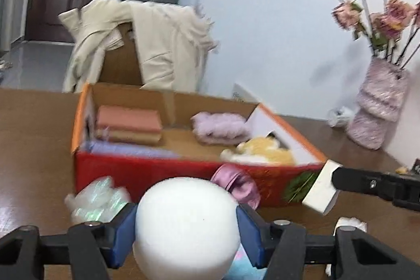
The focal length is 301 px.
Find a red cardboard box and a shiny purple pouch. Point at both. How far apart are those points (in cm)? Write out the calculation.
Red cardboard box: pixel (150, 169), depth ≈ 30.3 cm
Shiny purple pouch: pixel (236, 184), depth ≈ 31.2 cm
Offset in the image plane ≈ 9.2 cm
Depth offset = 31.2 − 30.3 = 0.9 cm
Total distance = √(offset in the image plane² + depth offset²) = √(9.2² + 0.9²) = 9.2 cm
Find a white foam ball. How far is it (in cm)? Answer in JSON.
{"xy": [187, 232], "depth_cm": 11.7}
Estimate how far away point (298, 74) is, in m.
1.143
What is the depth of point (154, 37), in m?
1.079
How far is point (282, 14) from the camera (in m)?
1.248
